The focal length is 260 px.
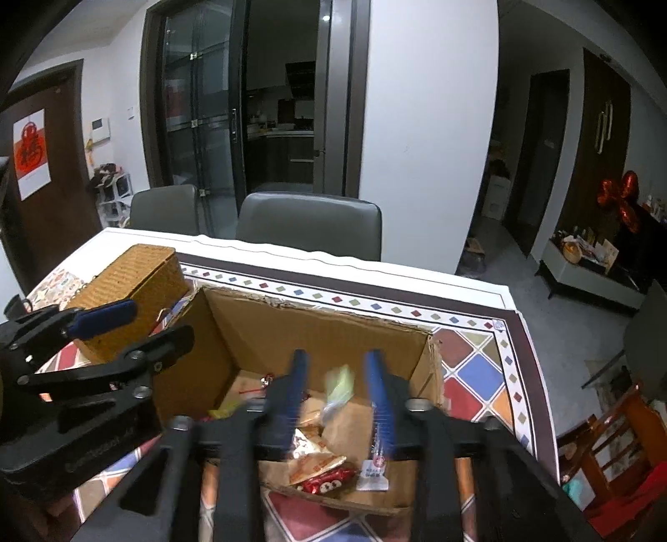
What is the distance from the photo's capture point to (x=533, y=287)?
175.3 cm

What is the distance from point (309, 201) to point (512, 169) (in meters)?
3.19

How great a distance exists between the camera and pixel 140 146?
1253 millimetres

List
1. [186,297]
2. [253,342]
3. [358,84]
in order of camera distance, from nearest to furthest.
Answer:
[253,342]
[186,297]
[358,84]

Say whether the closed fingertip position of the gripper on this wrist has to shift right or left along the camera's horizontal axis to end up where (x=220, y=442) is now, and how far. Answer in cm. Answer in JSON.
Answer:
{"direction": "left", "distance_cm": 3.5}

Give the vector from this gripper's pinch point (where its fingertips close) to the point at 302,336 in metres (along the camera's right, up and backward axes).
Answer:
(-0.035, -0.011, -0.115)

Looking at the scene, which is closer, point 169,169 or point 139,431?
point 139,431

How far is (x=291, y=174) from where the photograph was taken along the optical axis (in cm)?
315.4

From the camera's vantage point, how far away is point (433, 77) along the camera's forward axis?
78.0 centimetres

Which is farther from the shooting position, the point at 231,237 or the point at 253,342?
the point at 231,237

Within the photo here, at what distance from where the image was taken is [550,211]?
66.02 inches

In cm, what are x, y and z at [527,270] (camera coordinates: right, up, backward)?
(181.6, 15.9, -195.7)

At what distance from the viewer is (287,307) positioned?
22.6cm

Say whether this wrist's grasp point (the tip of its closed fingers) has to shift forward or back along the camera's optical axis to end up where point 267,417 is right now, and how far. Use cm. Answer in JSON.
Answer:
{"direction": "back", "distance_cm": 5.7}

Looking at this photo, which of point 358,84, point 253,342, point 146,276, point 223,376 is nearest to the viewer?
point 253,342

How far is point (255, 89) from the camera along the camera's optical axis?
2.60 m

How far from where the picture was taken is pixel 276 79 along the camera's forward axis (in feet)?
8.20

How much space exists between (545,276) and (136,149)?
3558 mm

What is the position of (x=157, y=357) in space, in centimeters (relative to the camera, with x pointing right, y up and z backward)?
(-8.4, -3.3, -9.5)

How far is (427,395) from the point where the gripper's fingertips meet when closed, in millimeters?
101

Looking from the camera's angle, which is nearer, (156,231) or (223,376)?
(223,376)

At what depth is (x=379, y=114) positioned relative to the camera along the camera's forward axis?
95.7 centimetres

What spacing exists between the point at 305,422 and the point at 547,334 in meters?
1.86

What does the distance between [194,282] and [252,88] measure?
11.609ft

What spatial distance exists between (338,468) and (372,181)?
1193 millimetres

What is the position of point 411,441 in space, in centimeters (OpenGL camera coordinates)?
(2.2, -4.5, -6.4)

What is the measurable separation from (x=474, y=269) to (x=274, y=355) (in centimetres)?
159.1
